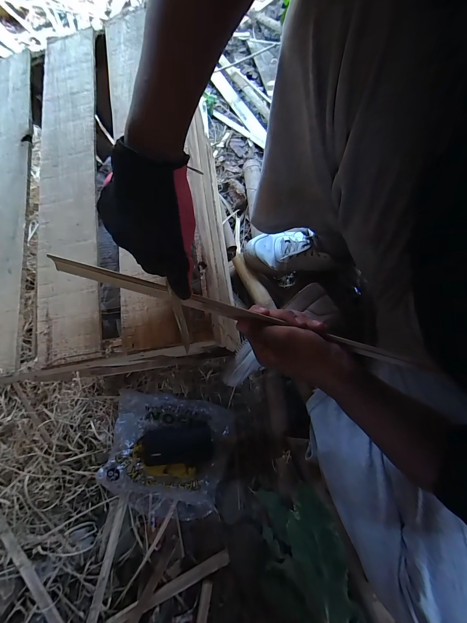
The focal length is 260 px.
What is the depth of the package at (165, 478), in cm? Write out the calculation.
Edges: (178, 397), (148, 515)
Real span ≈ 29.3 cm
Span in pixels = √((178 - 148)² + (515 - 397)²) = 122 px
Distance from the camera = focal length · real span / span in pixels = 260 · 29.3 / 122 = 62.4 cm
